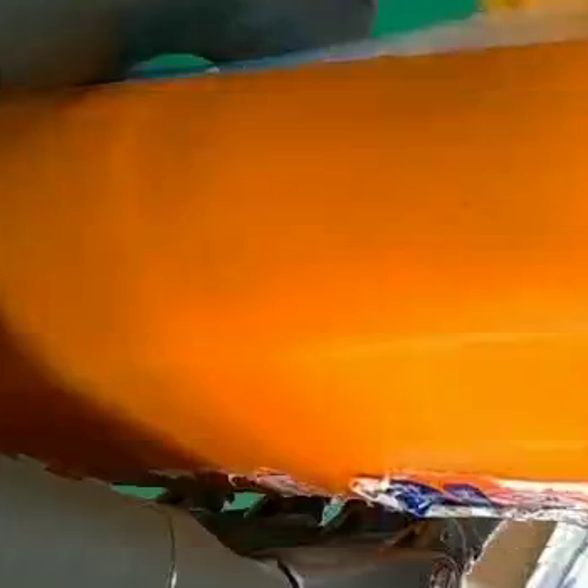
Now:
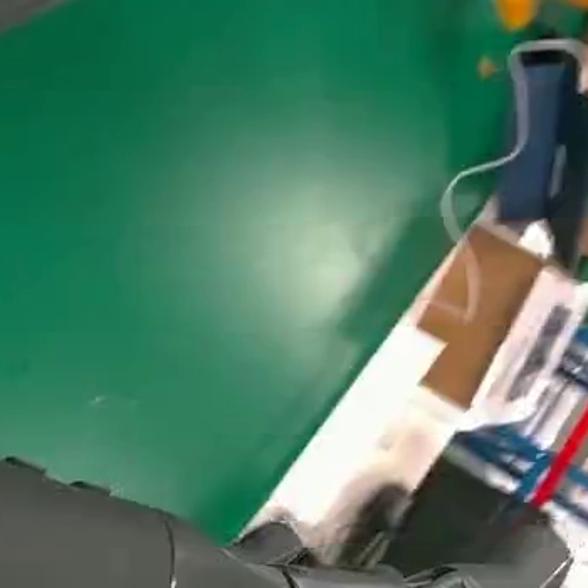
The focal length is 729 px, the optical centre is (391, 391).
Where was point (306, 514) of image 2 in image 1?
out of view
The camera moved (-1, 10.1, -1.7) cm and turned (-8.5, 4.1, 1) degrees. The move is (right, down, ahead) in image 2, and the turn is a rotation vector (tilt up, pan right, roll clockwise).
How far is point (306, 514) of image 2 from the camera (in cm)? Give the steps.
In image 1: out of view, so can't triangulate
Depth by eye ≈ 84.1 cm
